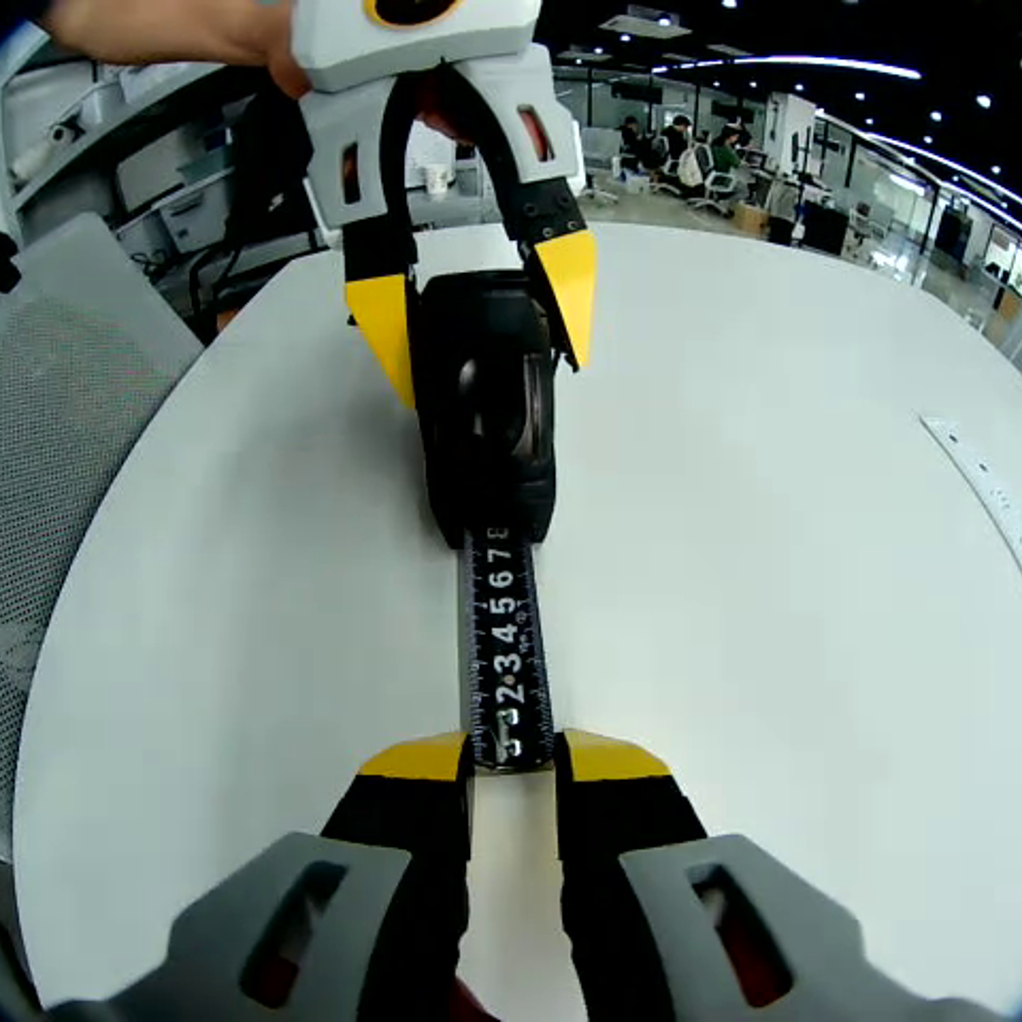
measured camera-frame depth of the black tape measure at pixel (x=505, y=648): 13.1 cm
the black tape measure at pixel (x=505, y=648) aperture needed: 2.3 cm
